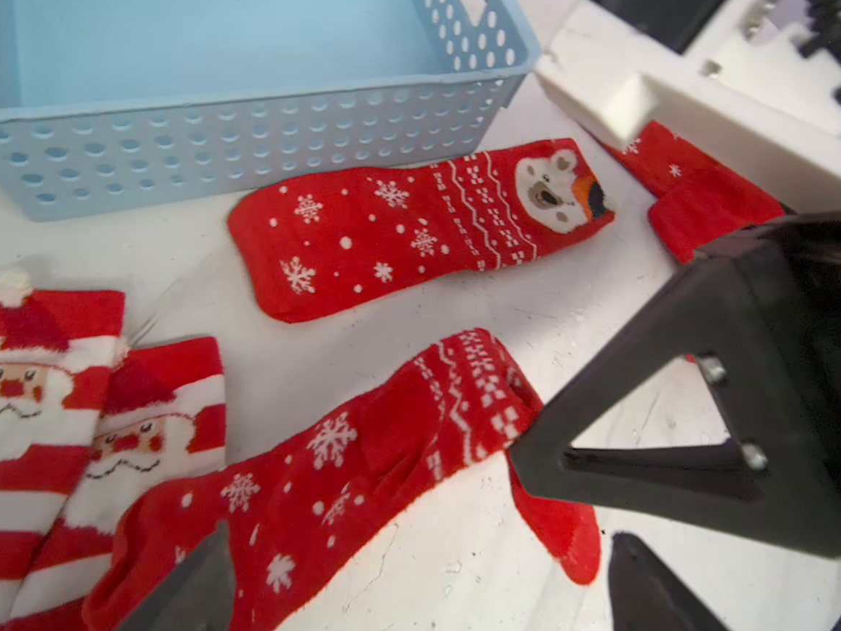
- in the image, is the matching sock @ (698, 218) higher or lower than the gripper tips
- In the image, the matching sock @ (698, 218) appears higher than the gripper tips.
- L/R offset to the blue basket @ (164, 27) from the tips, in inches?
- Lining my fingers up with the blue basket @ (164, 27) takes a sideways move of 6.9 in to the left.
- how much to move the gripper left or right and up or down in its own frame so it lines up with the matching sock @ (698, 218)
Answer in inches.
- The alignment correction needed for the matching sock @ (698, 218) in the tool frame is 7.8 in to the right and 1.4 in down.
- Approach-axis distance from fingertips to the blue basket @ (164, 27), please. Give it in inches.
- Along the gripper's pointing direction, the blue basket @ (164, 27) lies ahead of the fingertips by 11.9 in.
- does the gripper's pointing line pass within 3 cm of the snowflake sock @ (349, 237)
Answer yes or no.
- No.
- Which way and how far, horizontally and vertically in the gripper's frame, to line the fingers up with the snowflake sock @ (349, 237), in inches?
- In the gripper frame, pointing the fingers straight at the snowflake sock @ (349, 237) calls for a shift of 1.9 in to the left and 0.8 in down.
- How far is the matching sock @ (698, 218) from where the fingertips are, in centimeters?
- The distance from the fingertips to the matching sock @ (698, 218) is 34.3 cm.
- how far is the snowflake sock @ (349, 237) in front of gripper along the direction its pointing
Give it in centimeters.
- The forward offset of the snowflake sock @ (349, 237) from the gripper's fingertips along the tool axis is 21.1 cm.
